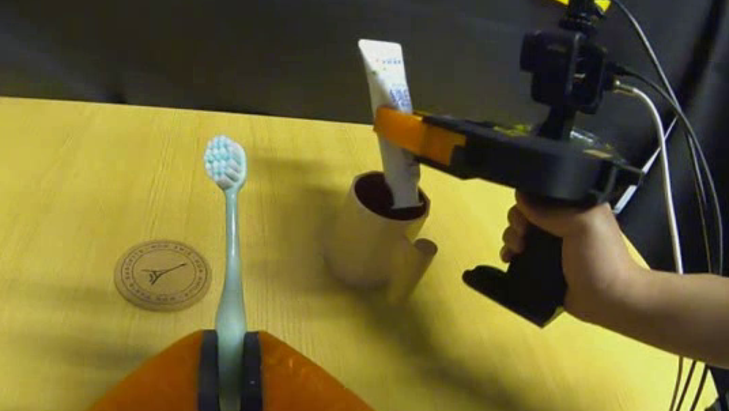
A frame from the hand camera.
Between the spot at pixel (494, 278) and the spot at pixel (87, 64), how far is it?
(A) 1445 millimeters
(B) 533 millimeters
(C) 878 millimeters
(D) 324 millimeters
Answer: (B)
The spot at pixel (581, 166) — depth?
(A) 205 millimeters
(B) 103 millimeters
(C) 52 millimeters
Answer: (A)
is the spot at pixel (494, 278) behind the spot at pixel (0, 109) depth-wise
(A) No
(B) Yes
Answer: (A)
